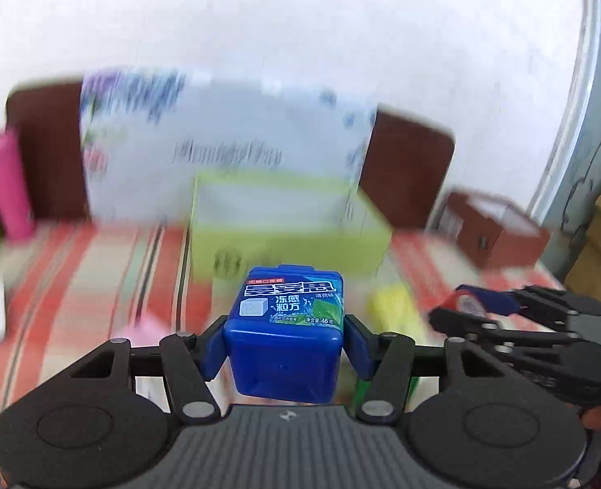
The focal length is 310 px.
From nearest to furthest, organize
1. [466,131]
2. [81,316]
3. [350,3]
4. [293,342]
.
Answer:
[293,342] < [81,316] < [350,3] < [466,131]

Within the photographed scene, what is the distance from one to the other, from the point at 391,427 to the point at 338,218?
518 millimetres

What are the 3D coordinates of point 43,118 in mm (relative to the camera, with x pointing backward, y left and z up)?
(-323, 410, 206)

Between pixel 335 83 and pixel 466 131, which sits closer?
pixel 335 83

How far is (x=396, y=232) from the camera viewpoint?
2.070 ft

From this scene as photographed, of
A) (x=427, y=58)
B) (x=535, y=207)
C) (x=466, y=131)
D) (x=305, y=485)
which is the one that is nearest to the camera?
(x=305, y=485)

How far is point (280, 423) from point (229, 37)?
1.567 ft

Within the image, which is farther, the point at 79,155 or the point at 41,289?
the point at 79,155

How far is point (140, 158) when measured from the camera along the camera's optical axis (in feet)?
1.354

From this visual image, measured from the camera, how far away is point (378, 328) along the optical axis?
34.3cm

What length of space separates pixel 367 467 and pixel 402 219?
0.614 metres

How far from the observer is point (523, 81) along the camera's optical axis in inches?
20.16

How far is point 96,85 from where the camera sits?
333 millimetres

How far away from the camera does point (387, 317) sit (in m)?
0.337

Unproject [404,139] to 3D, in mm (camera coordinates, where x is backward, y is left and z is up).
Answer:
(-514, -192, 193)

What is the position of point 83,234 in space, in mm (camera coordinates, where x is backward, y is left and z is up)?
(-423, 371, 17)

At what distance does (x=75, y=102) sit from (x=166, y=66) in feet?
0.506

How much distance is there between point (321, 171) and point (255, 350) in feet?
1.410

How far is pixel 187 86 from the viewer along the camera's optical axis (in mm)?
377

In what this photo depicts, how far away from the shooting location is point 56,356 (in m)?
0.242

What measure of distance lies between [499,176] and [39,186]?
1017mm

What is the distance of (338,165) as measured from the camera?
51.0 cm

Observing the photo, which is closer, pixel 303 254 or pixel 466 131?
pixel 303 254
